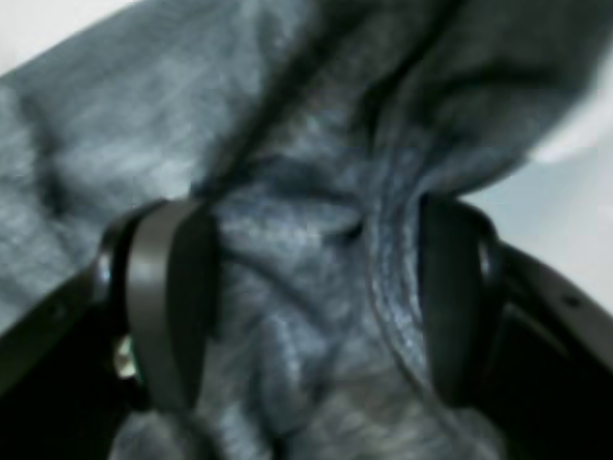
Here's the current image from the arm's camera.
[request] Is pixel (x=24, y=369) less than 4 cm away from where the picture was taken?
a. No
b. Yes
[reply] a. No
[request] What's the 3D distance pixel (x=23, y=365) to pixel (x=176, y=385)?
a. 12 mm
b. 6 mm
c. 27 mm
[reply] c. 27 mm
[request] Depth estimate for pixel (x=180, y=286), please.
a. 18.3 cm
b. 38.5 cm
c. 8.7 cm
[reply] c. 8.7 cm
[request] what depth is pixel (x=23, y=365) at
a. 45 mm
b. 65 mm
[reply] b. 65 mm
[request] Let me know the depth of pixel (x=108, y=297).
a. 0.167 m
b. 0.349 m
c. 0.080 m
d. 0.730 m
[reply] c. 0.080 m
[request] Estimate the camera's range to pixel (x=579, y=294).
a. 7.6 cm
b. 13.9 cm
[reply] a. 7.6 cm
